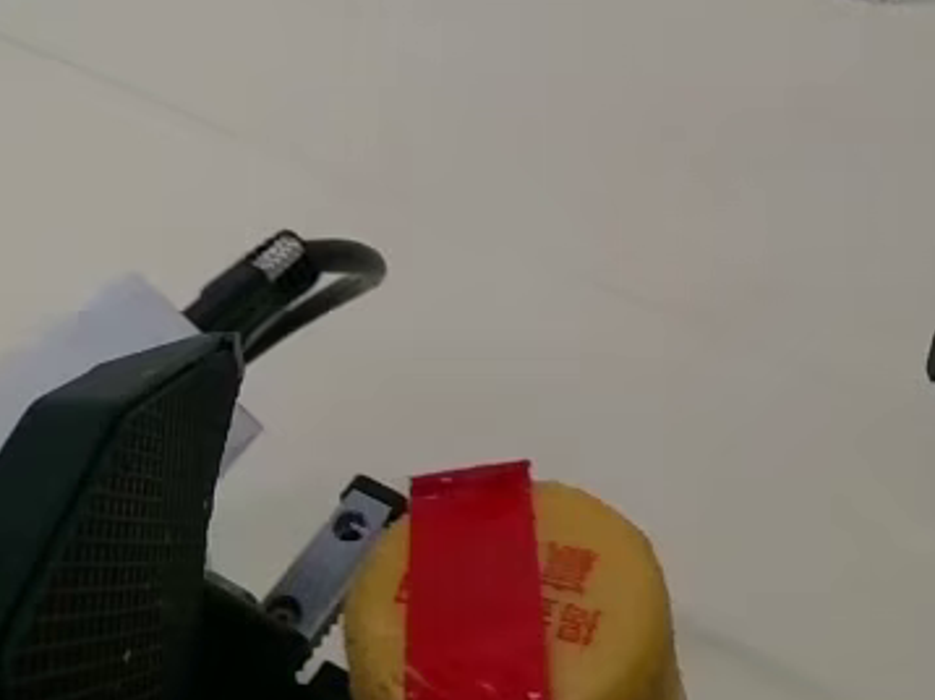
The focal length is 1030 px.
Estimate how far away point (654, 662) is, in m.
0.089
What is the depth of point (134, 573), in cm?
7.4
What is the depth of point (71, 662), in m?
0.064
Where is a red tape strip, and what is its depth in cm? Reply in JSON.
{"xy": [476, 636], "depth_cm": 9.0}
